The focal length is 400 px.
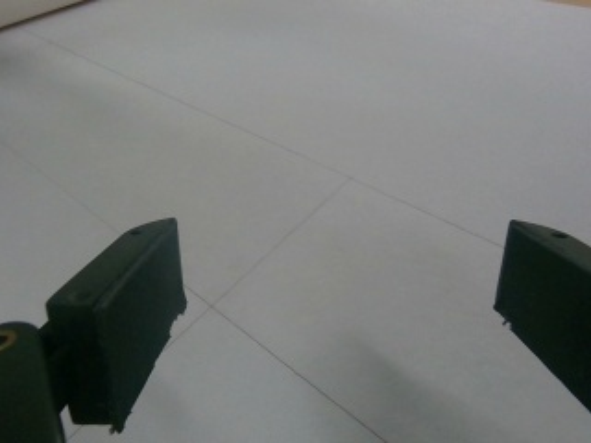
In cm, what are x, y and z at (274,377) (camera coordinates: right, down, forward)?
(-0.7, 5.2, 13.3)

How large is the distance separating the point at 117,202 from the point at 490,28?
1.010 ft

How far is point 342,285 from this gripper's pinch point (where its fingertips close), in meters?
0.049

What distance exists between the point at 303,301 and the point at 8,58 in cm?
32.9

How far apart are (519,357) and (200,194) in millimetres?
150

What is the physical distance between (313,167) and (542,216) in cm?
10.9

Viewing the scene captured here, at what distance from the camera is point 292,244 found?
0.567 ft

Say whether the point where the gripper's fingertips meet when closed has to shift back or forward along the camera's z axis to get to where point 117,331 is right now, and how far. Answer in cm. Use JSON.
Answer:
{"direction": "back", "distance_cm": 4.1}

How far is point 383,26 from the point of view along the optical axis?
328 millimetres

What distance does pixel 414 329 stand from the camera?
0.142 metres

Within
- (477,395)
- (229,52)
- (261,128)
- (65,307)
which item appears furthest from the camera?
(229,52)

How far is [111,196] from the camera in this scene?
0.201 m

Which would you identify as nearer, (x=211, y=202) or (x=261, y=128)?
(x=211, y=202)

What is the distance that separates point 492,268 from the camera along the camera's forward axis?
158mm

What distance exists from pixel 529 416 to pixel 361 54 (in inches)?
9.98

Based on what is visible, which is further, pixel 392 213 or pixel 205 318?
pixel 392 213

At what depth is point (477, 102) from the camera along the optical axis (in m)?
0.242

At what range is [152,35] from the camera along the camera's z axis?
339 mm

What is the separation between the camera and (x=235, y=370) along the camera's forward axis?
0.445 ft

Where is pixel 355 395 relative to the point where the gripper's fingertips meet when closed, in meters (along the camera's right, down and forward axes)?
(0.008, 0.049, 0.015)

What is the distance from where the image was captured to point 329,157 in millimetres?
212

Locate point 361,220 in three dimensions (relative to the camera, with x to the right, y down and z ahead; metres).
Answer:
(0.029, 0.000, 0.180)

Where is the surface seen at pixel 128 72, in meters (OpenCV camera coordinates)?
(-0.122, -0.109, 0.294)

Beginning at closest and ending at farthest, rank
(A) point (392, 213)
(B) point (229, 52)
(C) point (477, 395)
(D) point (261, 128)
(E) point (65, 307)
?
1. (E) point (65, 307)
2. (C) point (477, 395)
3. (A) point (392, 213)
4. (D) point (261, 128)
5. (B) point (229, 52)

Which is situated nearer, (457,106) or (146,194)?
(146,194)

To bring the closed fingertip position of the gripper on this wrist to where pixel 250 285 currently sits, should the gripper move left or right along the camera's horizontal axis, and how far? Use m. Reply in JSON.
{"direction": "left", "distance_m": 0.029}

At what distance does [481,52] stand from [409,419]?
0.874 ft
